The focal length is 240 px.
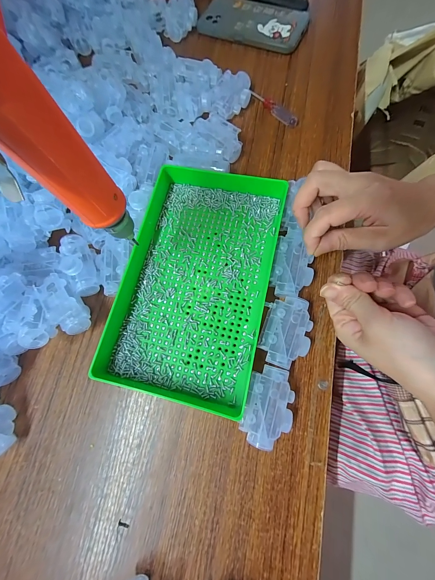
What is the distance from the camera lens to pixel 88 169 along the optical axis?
0.473ft

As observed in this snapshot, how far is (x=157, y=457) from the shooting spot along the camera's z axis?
238 mm

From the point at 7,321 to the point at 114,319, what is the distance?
0.099m

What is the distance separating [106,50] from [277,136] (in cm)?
29.3

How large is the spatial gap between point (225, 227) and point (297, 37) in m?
0.324

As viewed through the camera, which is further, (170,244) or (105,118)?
(105,118)

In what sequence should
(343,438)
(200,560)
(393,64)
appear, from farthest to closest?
(393,64) → (343,438) → (200,560)

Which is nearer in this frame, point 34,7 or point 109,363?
point 109,363

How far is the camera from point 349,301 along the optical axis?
0.692ft

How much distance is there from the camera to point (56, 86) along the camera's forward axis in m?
0.309

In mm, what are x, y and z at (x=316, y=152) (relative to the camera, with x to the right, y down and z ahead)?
(130, -180, 317)

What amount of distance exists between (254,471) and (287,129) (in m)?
0.407

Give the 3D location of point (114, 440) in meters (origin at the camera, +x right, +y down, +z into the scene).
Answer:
(-0.103, 0.152, 0.244)

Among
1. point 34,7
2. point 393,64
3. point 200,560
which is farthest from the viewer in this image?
point 393,64

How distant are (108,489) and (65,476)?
0.152ft

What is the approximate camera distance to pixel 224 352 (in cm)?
24.9

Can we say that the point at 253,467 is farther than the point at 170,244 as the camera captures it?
No

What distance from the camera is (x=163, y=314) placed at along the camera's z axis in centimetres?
26.4

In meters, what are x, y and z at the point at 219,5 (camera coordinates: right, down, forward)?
(0.003, -0.452, 0.385)

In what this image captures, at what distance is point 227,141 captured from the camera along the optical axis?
30.0 cm

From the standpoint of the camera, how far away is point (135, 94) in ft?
1.108

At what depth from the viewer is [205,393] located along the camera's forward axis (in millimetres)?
238

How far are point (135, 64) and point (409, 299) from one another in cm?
46.4
